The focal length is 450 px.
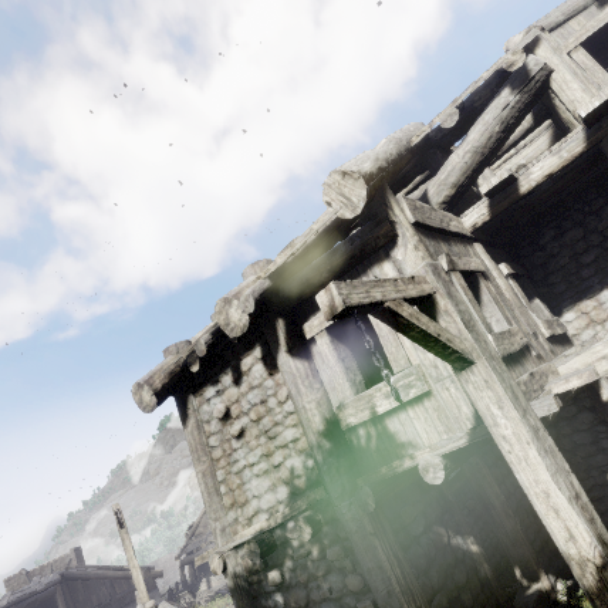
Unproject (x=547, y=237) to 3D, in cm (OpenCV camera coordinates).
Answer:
(468, -126, 857)

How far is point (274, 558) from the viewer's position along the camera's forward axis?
651 centimetres

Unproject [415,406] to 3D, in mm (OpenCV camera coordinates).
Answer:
(1322, 1224, 5323)

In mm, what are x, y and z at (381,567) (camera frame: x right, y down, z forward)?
(914, 3104, 5292)

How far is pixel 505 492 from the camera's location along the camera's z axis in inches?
316

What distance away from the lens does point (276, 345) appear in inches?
252

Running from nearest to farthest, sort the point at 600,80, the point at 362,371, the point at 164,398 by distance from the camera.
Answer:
the point at 164,398 → the point at 600,80 → the point at 362,371

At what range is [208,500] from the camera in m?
7.34

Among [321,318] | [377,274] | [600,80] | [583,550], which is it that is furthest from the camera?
[600,80]

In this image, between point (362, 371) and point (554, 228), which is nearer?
point (554, 228)

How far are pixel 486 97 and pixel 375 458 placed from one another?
24.8 feet

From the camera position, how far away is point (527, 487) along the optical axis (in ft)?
11.1

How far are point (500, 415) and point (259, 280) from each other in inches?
138

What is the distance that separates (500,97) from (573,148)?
4.49 ft

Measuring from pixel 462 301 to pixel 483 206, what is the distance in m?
3.90

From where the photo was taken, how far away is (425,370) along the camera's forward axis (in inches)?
206

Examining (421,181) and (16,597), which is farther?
(16,597)

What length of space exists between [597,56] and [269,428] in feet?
34.3

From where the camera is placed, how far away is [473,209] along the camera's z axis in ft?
23.7

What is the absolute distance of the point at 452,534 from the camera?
21.2ft

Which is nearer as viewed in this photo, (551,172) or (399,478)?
(399,478)

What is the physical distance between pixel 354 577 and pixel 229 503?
2417 millimetres

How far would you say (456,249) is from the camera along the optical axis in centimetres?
656
